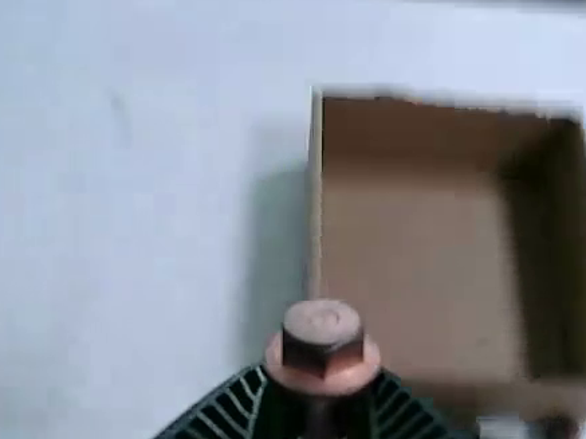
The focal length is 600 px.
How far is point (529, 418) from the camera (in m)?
0.302
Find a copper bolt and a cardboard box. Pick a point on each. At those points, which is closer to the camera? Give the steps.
Copper bolt: at (322, 356), depth ≈ 11.3 cm
Cardboard box: at (459, 219), depth ≈ 37.1 cm
Compare the depths: 11.3 < 37.1
Closer to the camera: copper bolt
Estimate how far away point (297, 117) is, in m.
0.392
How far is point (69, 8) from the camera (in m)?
0.410
